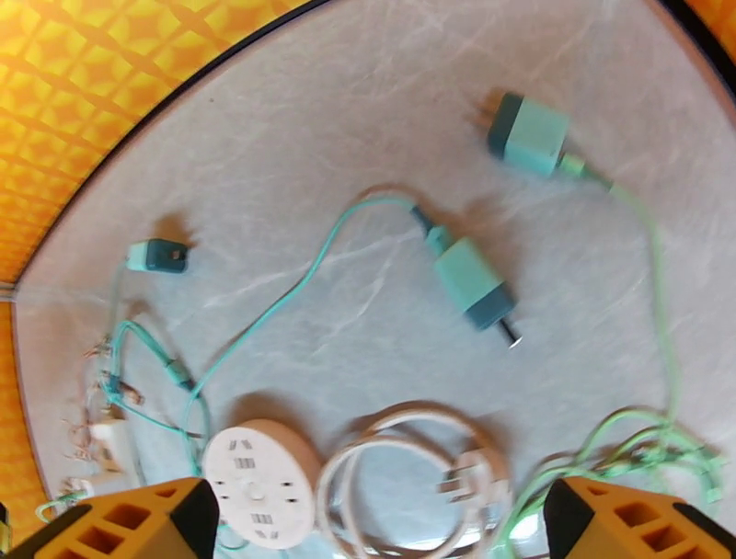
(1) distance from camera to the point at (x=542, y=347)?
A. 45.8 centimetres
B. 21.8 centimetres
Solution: B.
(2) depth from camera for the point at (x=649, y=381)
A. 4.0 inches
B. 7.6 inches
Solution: B.
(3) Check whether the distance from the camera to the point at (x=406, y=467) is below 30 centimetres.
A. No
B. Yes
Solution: B.
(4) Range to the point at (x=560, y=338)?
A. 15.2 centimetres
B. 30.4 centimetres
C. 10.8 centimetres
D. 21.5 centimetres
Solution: D.
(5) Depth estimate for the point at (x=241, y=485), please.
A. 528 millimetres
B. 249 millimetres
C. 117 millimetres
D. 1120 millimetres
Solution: B.
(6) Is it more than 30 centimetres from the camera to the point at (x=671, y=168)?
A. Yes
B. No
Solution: B.
